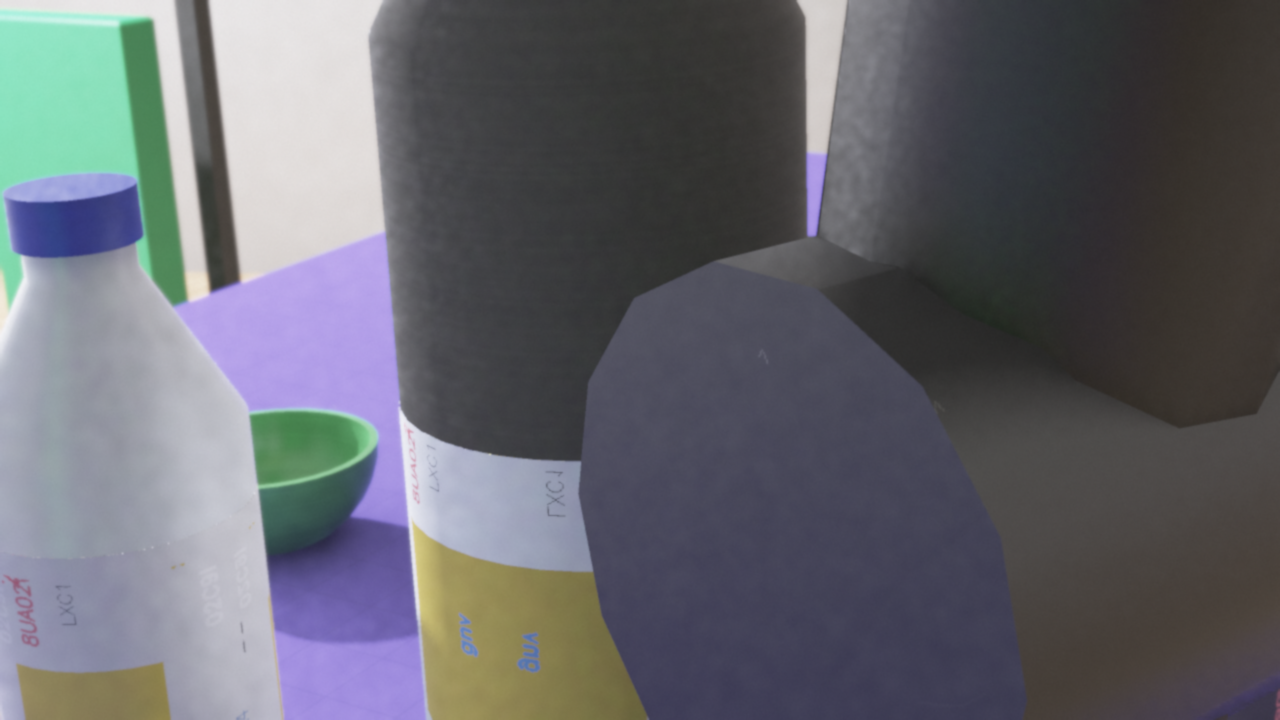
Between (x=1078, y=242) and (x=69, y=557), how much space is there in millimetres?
258

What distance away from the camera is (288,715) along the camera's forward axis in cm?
56.4

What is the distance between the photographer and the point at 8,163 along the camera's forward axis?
2278mm

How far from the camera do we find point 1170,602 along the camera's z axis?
0.801 feet

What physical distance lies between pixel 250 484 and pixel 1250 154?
0.892 feet

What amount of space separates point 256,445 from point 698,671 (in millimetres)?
473

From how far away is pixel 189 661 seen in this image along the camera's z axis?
418mm

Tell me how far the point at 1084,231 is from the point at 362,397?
64.9 centimetres

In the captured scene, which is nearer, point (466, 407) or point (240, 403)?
point (466, 407)

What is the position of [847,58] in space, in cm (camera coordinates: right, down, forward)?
(3.0, -4.3, 25.5)

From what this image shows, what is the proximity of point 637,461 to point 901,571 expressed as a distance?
0.191 feet

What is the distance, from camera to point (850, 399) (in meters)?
0.241

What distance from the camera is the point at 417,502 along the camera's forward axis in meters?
0.369

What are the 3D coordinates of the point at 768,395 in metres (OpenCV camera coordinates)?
(0.018, 0.005, 0.254)

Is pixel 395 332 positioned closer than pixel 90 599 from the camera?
Yes

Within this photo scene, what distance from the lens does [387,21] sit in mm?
339

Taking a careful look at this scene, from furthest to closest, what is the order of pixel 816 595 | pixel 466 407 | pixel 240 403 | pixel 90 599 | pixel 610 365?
1. pixel 240 403
2. pixel 90 599
3. pixel 466 407
4. pixel 610 365
5. pixel 816 595

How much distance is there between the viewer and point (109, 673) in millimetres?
412

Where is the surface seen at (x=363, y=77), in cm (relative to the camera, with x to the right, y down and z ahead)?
(-53.7, -54.8, 344.2)

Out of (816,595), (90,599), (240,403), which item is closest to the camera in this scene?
(816,595)

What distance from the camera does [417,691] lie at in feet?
1.888

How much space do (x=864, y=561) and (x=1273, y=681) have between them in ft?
0.280
